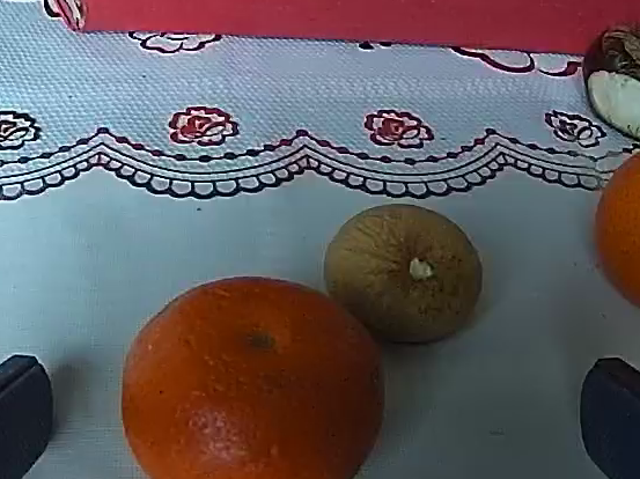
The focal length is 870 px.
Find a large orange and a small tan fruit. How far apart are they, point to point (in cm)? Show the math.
Large orange: at (252, 385), depth ≈ 12.9 cm
Small tan fruit: at (399, 266), depth ≈ 16.6 cm
Difference in the image plane ≈ 2.9 cm
Depth difference = 16.6 - 12.9 = 3.7 cm
Total distance = √(difference in the image plane² + depth difference²) = √(2.9² + 3.7²) = 4.7 cm
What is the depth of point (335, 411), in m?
0.132
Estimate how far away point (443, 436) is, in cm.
15.8
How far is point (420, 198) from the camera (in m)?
0.215
